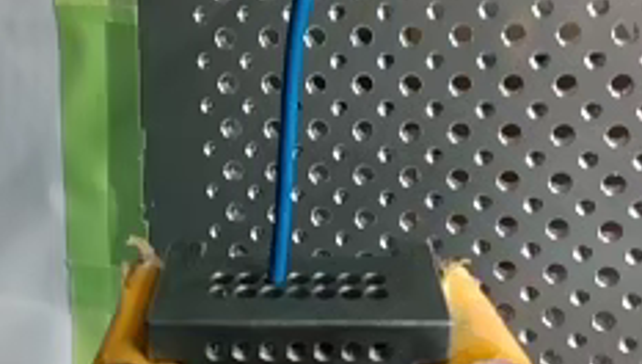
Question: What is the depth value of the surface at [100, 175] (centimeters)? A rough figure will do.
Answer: approx. 39 cm

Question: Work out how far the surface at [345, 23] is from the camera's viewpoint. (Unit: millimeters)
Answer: approx. 342 mm

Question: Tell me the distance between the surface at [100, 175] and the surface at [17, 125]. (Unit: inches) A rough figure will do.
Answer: approx. 2 in

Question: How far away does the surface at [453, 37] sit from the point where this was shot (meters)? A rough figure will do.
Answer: approx. 0.34 m

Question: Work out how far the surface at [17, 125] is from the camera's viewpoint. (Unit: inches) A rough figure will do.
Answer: approx. 16 in

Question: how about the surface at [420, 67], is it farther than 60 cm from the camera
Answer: nope

